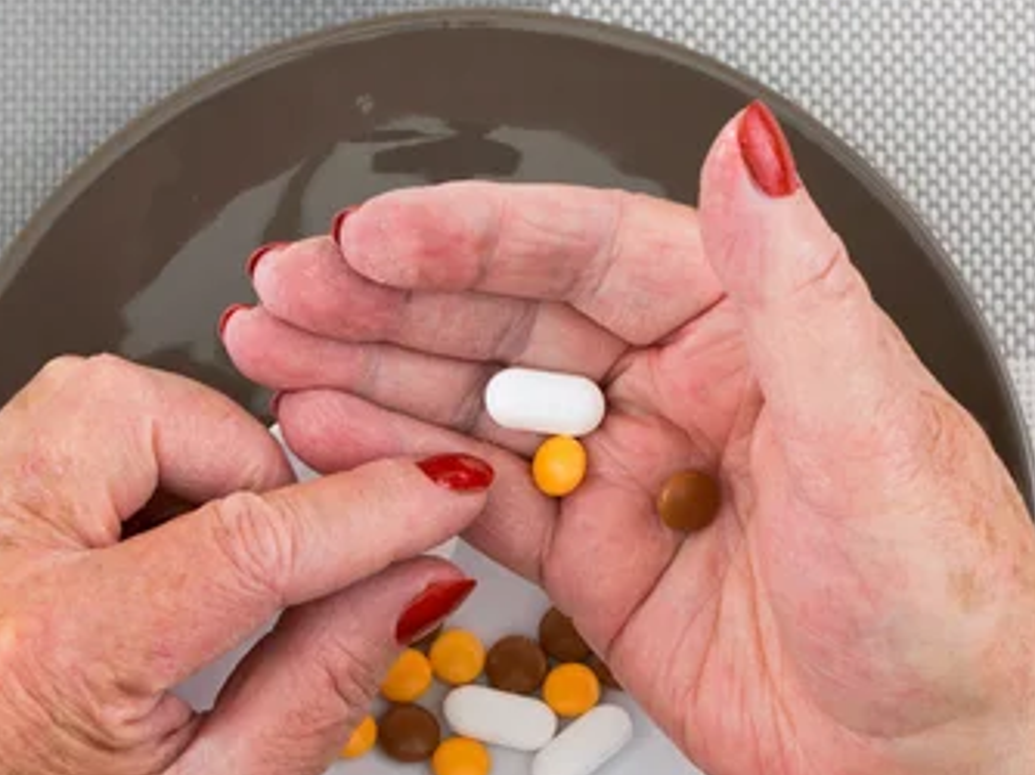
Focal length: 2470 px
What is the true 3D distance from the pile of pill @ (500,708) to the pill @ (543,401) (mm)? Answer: 67 mm
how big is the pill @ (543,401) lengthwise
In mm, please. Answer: 23 mm
